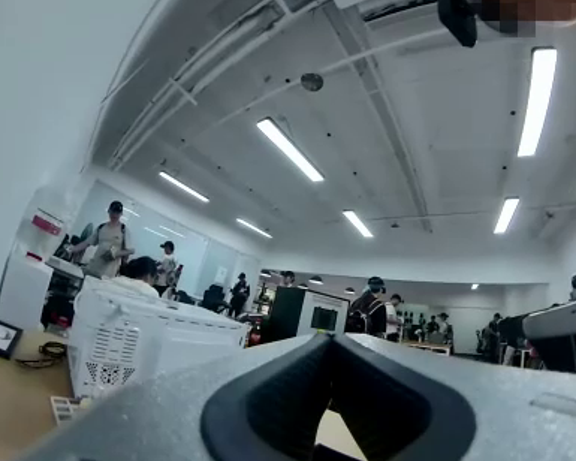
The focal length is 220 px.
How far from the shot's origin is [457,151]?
258.4 centimetres

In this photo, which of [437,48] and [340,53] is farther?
[340,53]

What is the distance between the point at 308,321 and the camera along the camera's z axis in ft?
4.592

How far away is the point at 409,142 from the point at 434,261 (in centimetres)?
325.8

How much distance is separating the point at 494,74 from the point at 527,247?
4.515 metres

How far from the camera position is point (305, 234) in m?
6.449

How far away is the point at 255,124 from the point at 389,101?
7.422 feet

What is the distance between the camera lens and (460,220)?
4084 millimetres

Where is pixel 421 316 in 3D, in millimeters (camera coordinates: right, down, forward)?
(3113, 2115, 4611)

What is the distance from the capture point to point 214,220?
6094 millimetres

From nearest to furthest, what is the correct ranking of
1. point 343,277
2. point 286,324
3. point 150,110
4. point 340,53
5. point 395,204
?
point 286,324 → point 340,53 → point 150,110 → point 395,204 → point 343,277

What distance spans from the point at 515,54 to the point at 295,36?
7.616ft

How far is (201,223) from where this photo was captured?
19.461 feet

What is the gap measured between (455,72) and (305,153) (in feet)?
9.065

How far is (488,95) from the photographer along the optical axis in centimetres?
165.5

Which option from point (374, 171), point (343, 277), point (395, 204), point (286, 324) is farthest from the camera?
point (343, 277)

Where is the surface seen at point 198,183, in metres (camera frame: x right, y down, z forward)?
(-2.440, -1.250, 6.002)

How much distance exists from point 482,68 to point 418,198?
266.3cm

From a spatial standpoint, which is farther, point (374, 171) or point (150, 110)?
point (374, 171)

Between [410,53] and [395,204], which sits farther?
[395,204]

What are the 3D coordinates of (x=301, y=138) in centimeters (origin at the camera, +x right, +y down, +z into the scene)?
(19.8, -157.2, 369.4)

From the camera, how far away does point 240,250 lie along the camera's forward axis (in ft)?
20.475

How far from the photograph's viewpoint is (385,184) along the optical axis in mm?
4105
